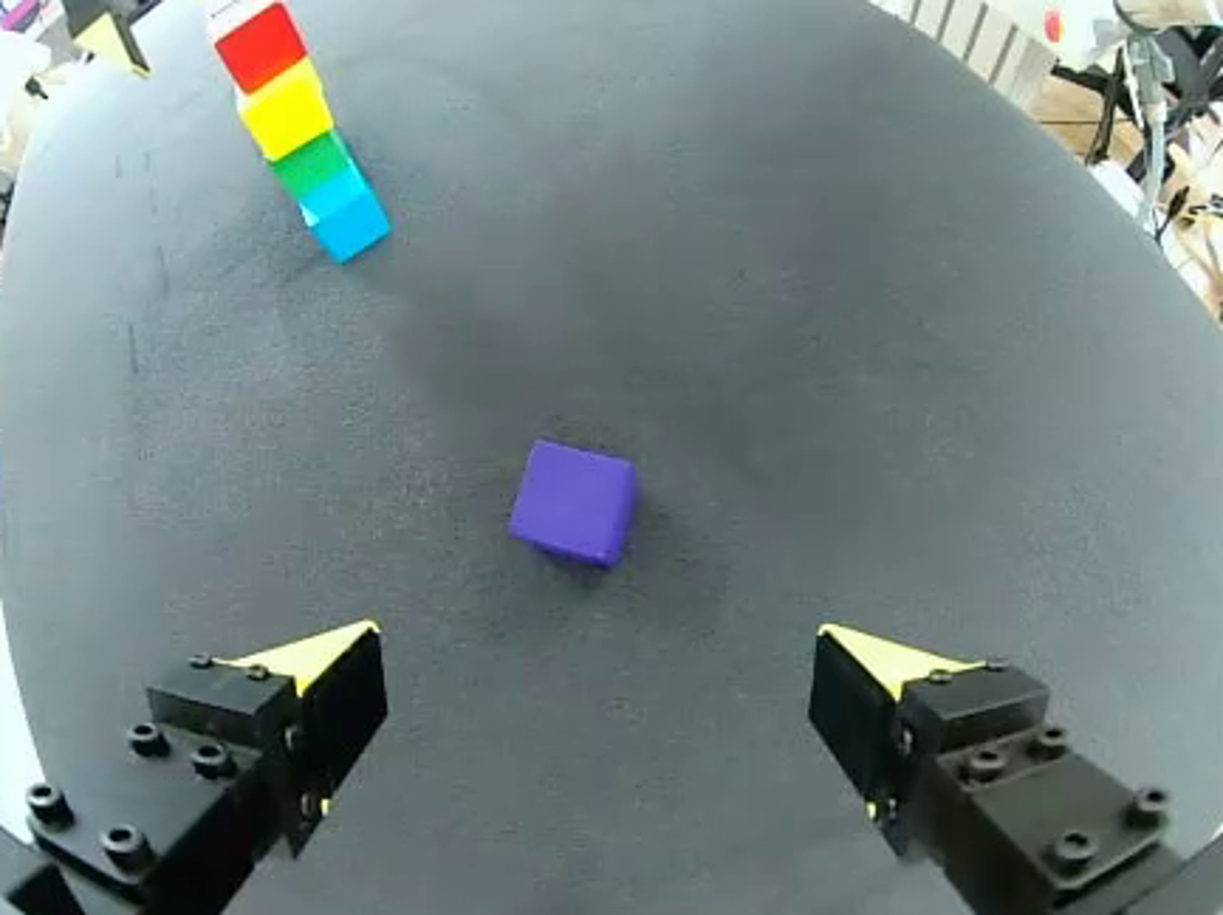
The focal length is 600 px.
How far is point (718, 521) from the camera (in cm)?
19.5
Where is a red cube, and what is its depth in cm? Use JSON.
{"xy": [258, 38], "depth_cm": 16.0}
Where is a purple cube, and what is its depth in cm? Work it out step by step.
Pixel: (577, 495)
Edge pixels: (520, 489), (627, 516)
Span in pixels = sqrt((627 - 520)**2 + (516 - 489)**2) = 110 px
True span ~ 3.3 cm
Depth = focal length * true span / span in pixels = 600 * 3.3 / 110 = 18.0 cm
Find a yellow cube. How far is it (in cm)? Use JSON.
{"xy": [281, 114], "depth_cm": 18.5}
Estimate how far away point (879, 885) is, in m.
0.14
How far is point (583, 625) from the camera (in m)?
0.19
